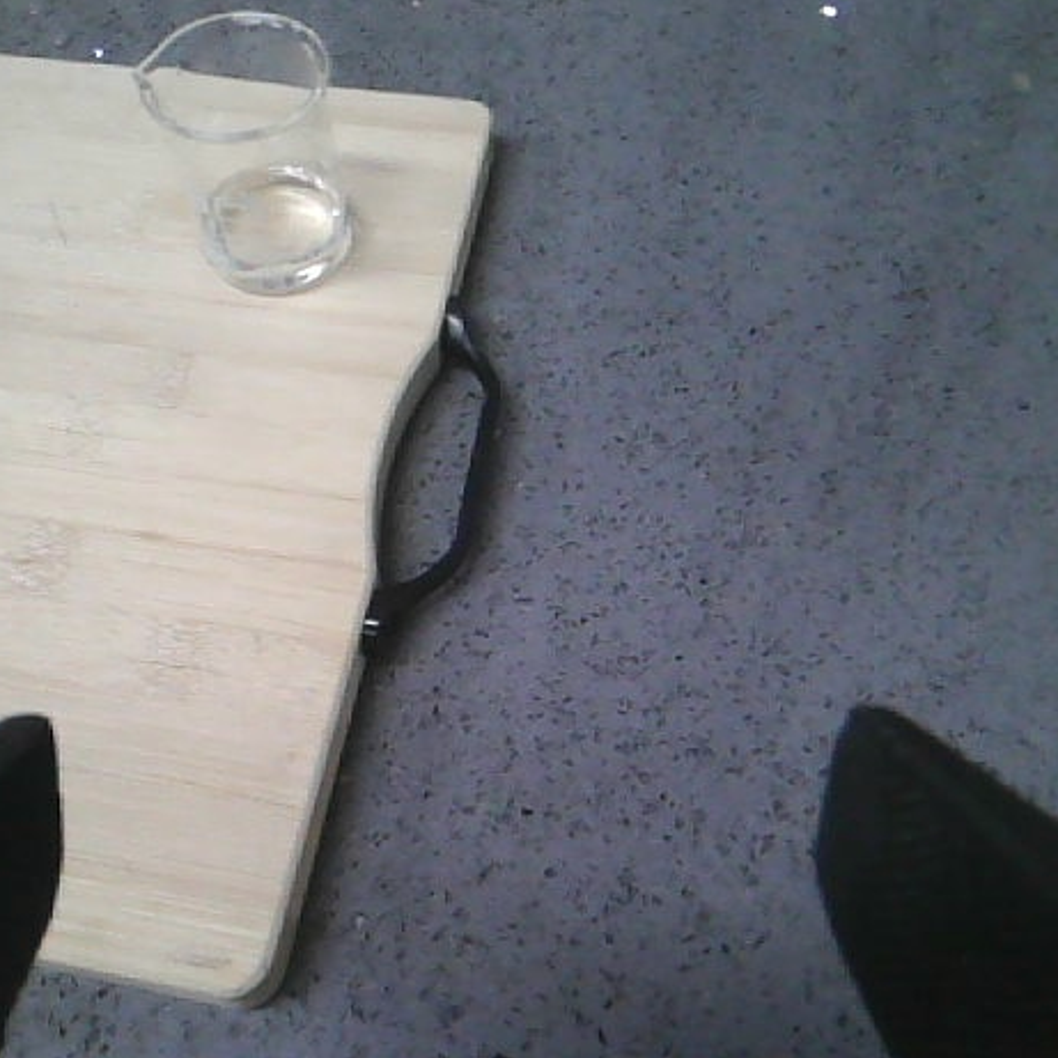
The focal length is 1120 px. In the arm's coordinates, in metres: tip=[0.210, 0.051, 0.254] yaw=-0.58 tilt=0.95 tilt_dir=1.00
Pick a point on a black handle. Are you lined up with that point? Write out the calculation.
Black handle: at (393, 600)
Spot straight below the gripper: (488, 1021)
Gap right in the picture ≈ -0.019 m
Gap up in the picture ≈ 0.091 m
Picture right, in the arm's axes = (cos(yaw), sin(yaw)) = (cos(-0.58), sin(-0.58)) = (0.836, -0.548)
Picture up, in the arm's axes = (-sin(yaw), cos(yaw)) = (0.548, 0.836)
Move = gap right · picture right + gap up · picture up = -0.019 · (0.836, -0.548) + 0.091 · (0.548, 0.836) = (0.034, 0.086) m
Target = tip + move = (0.210, 0.051) + (0.034, 0.086) = (0.244, 0.137) m
Length of the move = √(0.034² + 0.086²) = 0.092 m
Lined up (within 0.02 m)? 0.092 ≥ 0.02, so no
